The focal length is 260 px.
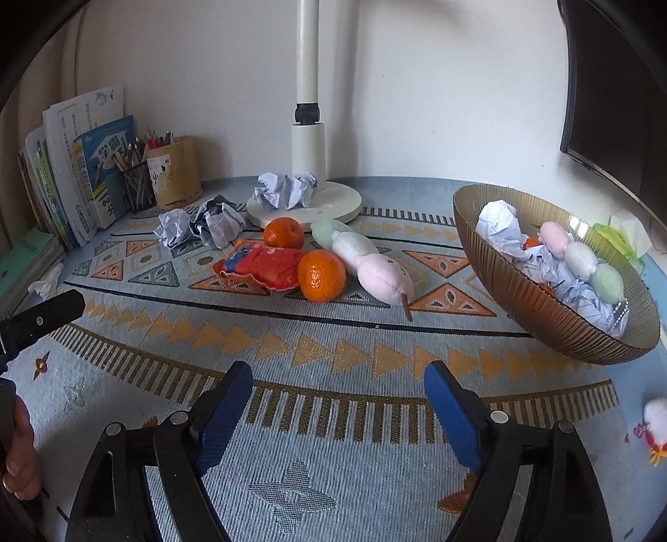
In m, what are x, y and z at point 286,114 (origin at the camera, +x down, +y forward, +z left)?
(-0.285, 0.328, 0.079)

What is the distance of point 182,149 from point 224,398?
0.410 m

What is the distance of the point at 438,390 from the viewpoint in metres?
0.093

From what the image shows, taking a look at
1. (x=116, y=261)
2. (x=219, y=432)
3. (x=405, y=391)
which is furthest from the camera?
(x=116, y=261)

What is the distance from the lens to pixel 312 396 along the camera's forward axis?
0.472ft

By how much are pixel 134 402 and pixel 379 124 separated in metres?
0.440

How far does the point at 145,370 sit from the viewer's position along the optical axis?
0.146 m

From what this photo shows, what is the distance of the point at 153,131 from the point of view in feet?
1.113

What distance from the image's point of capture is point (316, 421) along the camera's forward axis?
0.132 metres

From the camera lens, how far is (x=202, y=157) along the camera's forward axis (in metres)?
0.383

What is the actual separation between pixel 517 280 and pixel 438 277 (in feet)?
0.336

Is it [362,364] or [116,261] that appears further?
[116,261]

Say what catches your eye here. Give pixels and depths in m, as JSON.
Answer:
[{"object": "bowl", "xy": [538, 307], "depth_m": 0.121}, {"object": "plush toy", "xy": [362, 259], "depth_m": 0.183}]

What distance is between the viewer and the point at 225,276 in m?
0.210

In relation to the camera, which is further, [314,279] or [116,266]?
[116,266]

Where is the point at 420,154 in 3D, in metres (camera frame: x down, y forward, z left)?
(-0.222, 0.346, -0.133)

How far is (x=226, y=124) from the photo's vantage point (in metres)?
0.342

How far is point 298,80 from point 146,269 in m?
0.298
